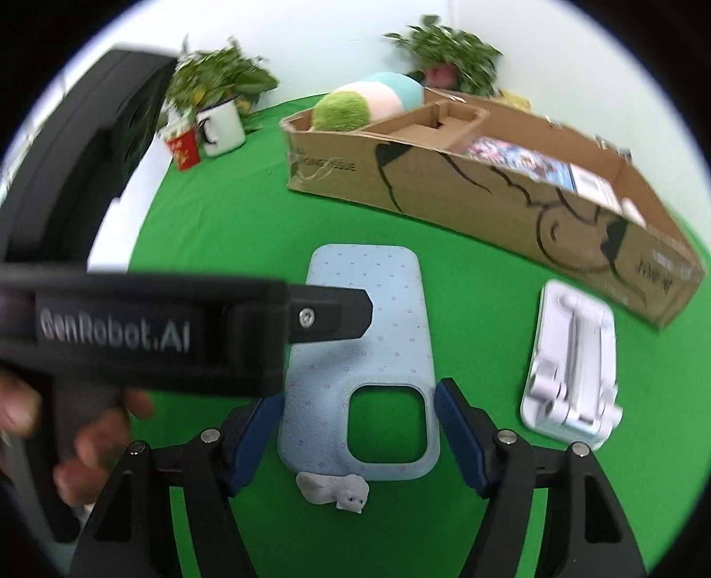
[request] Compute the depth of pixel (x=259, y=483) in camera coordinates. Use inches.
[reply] I'd estimate 4.2 inches.
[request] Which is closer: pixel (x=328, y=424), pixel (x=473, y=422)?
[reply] Pixel (x=473, y=422) is in front.
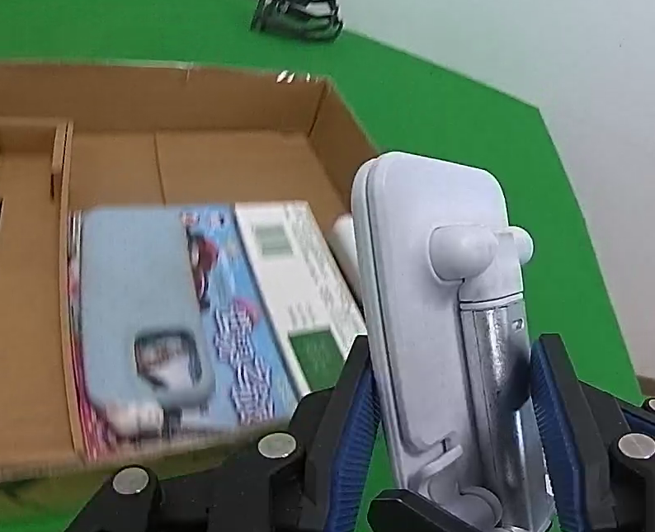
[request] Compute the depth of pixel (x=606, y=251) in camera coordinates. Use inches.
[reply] I'd estimate 44.1 inches.
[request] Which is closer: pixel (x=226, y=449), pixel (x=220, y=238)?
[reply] Pixel (x=226, y=449) is in front.
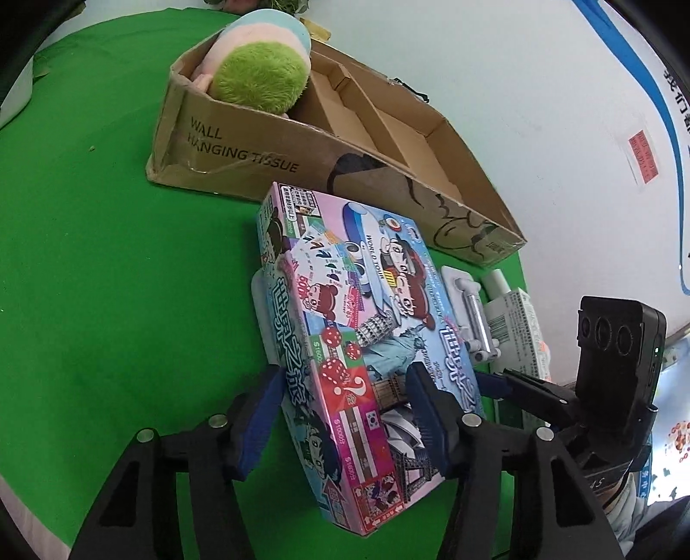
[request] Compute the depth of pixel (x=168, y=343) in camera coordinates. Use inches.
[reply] I'd estimate 4.7 inches.
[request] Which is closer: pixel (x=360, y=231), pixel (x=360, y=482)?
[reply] Pixel (x=360, y=482) is in front.
